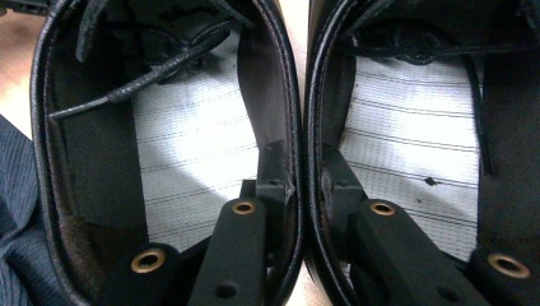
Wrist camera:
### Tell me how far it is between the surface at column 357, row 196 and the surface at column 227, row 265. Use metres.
~0.040 m

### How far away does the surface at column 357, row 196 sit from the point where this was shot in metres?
Somewhere near 0.076 m.

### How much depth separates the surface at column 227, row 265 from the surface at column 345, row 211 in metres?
Close to 0.022 m.

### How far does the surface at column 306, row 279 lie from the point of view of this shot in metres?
Estimated at 0.145 m.

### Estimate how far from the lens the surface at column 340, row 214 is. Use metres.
About 0.078 m from the camera.

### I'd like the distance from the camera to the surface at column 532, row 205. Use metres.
Approximately 0.125 m.

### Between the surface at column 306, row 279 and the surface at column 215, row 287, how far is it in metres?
0.107 m

